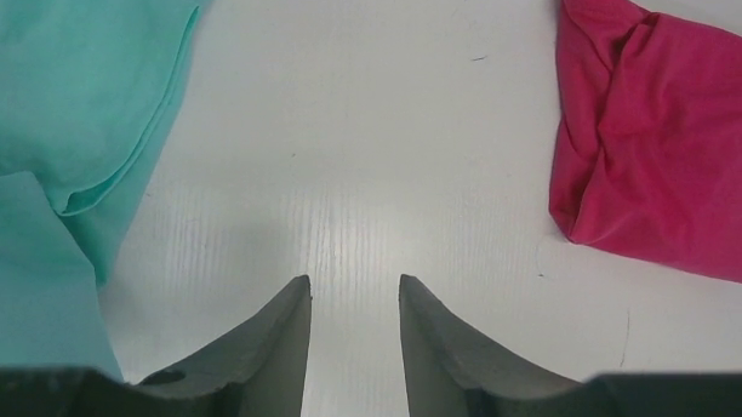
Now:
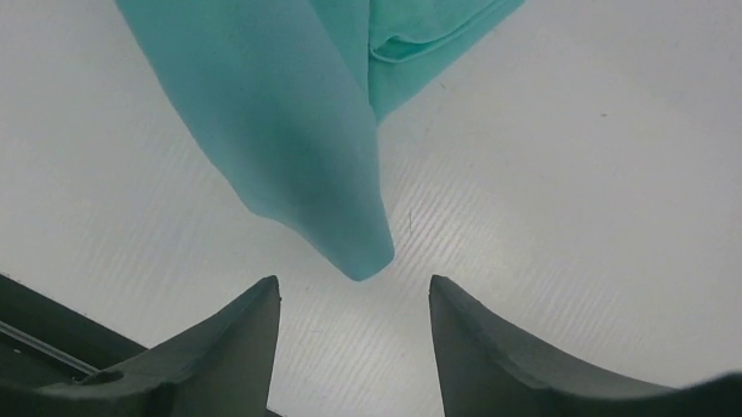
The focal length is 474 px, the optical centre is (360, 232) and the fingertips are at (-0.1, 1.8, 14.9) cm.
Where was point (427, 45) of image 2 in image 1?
[113, 178]
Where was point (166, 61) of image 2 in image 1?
out of view
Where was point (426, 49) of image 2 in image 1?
[114, 180]
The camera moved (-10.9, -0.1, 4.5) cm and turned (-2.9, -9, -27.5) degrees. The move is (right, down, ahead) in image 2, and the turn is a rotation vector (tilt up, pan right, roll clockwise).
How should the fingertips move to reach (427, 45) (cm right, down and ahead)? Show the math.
Same point in image 1: (113, 178)
Lens distortion: small
Without the rotation = (113, 178) rotated by (2.9, 9, 27.5) degrees = (251, 72)
Disparity in x = 251 - 427 = -176 px
Pixels from centre = 251 - 360 = -109 px
Depth = (focal length * move right - pixels from centre * move ahead) / disparity = (474 * (-10.9) - (-109) * 4.5) / (-176) = (-5166.6 - (-490.5)) / (-176) = -4676.1 / (-176) = 26.6 cm
Right of the camera = (x - centre x) * depth / focal length = (427 - 360) * 26.6 / 474 = 3.8 cm
Down from the camera = (y - centre y) * depth / focal length = (45 - 232) * 26.6 / 474 = -10.5 cm
From the fingertips = (right, down, depth) - fingertips = (3.8, -10.5, 26.6) - (-0.1, 1.8, 14.9) = (3.9, -12.3, 11.7) cm
If I closed now, would that point be between the fingertips? no
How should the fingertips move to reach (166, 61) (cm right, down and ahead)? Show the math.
Same point in image 1: out of view, so can't triangulate
Depth by eye: about 15.4 cm
Right of the camera = (x - centre x) * depth / focal length = (166 - 360) * 15.4 / 474 = -6.3 cm
Down from the camera = (y - centre y) * depth / focal length = (61 - 232) * 15.4 / 474 = -5.6 cm
From the fingertips = (right, down, depth) - fingertips = (-6.3, -5.6, 15.4) - (-0.1, 1.8, 14.9) = (-6.2, -7.4, 0.5) cm
If I closed now, would that point be between the fingertips? no
